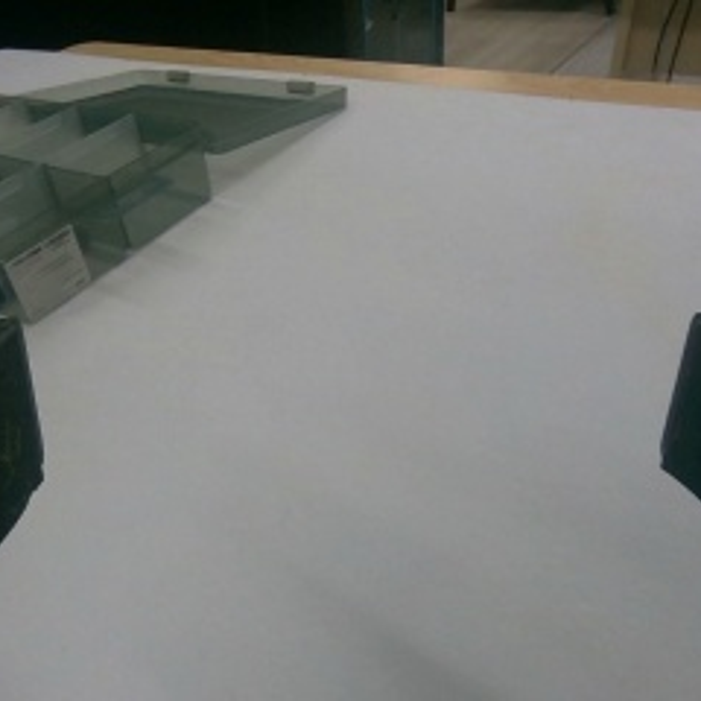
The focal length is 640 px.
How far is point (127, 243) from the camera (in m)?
0.300
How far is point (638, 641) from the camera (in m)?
0.141
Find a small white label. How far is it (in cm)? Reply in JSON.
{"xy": [45, 273], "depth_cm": 26.7}
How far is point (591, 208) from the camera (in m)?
0.287
